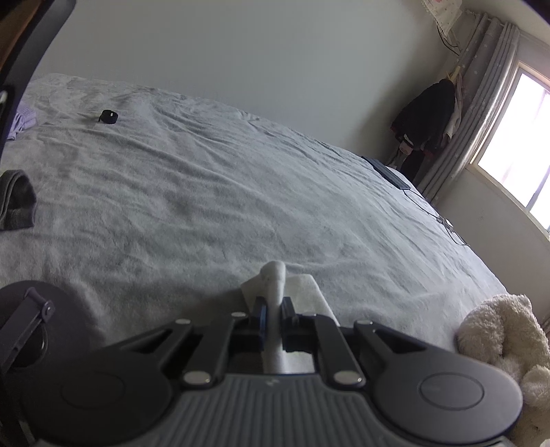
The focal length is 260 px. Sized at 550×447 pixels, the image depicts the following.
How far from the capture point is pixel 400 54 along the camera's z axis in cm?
138.3

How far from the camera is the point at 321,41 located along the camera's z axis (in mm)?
1172

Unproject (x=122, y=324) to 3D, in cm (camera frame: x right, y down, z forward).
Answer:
(-8.3, 4.6, 12.2)

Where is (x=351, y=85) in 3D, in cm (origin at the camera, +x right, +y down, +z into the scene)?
(55.6, -109.3, 148.1)

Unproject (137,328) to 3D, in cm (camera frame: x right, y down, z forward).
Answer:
(-7.5, 4.8, 12.4)

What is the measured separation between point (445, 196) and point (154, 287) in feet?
7.88

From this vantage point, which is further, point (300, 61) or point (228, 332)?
point (300, 61)

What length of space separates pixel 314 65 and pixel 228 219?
4.981 feet

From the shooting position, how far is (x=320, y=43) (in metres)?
1.18

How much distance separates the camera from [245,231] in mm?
242

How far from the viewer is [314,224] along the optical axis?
32.0 centimetres

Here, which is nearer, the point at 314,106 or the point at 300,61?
the point at 300,61

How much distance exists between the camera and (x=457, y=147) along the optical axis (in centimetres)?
163.1

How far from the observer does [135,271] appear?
0.15 m

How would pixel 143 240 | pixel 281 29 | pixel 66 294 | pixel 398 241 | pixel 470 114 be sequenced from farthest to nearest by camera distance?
pixel 470 114
pixel 281 29
pixel 398 241
pixel 143 240
pixel 66 294

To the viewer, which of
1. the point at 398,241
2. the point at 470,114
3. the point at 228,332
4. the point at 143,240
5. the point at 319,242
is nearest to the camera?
the point at 228,332

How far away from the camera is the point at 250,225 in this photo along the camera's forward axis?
252 millimetres

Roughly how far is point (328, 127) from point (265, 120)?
1.14m

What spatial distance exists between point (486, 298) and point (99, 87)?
1.09m

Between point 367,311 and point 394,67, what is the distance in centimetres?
206.5

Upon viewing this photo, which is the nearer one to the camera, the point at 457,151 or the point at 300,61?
the point at 300,61

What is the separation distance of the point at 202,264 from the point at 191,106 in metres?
0.48

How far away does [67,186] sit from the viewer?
17.3cm
